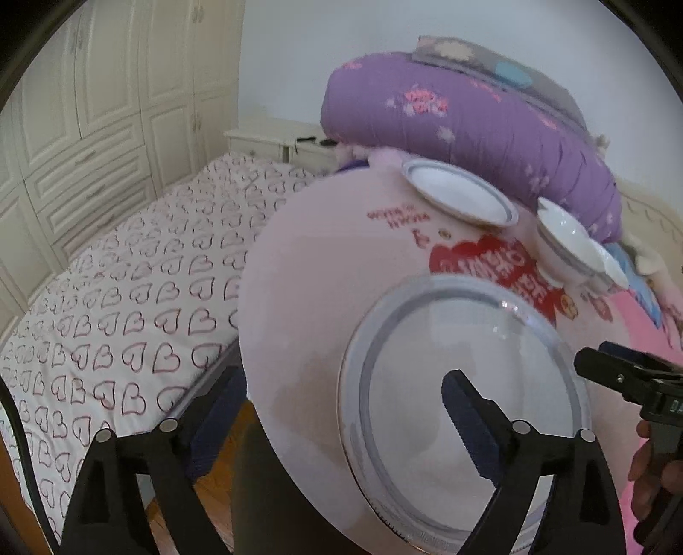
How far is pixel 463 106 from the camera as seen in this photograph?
1.879 ft

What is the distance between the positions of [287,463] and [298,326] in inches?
3.43

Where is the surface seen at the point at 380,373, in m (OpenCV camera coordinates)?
(0.026, 0.045, 0.165)

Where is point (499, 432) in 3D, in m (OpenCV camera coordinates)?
(0.047, 0.039, 0.064)

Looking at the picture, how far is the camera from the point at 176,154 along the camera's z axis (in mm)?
1456

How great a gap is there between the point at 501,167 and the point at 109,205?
1878 millimetres

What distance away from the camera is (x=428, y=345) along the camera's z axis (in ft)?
0.608

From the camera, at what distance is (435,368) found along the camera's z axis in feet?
0.579

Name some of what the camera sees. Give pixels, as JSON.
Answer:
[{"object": "heart-print sheet", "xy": [120, 299]}]

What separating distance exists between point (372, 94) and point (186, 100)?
141.0 centimetres

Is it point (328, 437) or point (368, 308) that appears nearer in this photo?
point (328, 437)

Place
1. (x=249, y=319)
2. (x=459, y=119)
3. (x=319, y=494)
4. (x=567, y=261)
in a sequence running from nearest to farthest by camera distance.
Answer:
(x=319, y=494), (x=249, y=319), (x=567, y=261), (x=459, y=119)

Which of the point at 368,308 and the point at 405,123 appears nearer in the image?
the point at 368,308

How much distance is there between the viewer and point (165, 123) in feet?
3.984

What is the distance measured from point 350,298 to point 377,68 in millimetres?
876

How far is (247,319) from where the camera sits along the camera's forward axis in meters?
0.177

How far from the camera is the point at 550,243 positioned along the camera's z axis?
290mm

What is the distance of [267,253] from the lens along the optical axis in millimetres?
216
